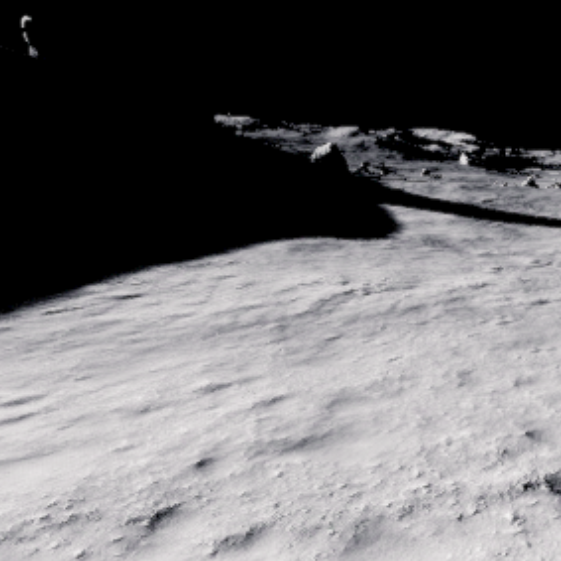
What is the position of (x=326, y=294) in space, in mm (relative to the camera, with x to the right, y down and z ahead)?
(1437, 407, 19318)

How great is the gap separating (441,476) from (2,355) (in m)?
11.4

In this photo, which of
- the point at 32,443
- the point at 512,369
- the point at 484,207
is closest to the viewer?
the point at 32,443

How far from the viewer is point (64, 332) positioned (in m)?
16.8

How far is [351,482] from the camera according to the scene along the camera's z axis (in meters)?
7.24

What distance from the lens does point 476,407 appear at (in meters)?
9.10

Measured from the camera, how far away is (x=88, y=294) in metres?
20.9

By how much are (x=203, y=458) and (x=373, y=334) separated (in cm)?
667

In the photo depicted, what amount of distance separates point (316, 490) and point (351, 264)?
18037 millimetres

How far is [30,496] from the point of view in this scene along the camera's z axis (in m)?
7.80

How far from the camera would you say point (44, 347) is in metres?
15.5

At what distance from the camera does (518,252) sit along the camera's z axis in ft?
99.3

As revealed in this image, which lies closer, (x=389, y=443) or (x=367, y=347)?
(x=389, y=443)

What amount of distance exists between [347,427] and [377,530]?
2.75 metres

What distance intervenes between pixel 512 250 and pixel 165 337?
21.5 m

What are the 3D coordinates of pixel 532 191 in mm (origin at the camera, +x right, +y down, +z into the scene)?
(23689, -8356, 57725)

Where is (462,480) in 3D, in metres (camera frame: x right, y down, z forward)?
(2.01, 2.18, 6.96)

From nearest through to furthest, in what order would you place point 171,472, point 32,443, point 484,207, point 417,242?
point 171,472
point 32,443
point 417,242
point 484,207

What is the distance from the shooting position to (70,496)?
25.3 ft

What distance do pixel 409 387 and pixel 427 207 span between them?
137 feet

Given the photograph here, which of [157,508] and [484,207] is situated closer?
[157,508]

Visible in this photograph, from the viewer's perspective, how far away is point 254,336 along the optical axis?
15037mm
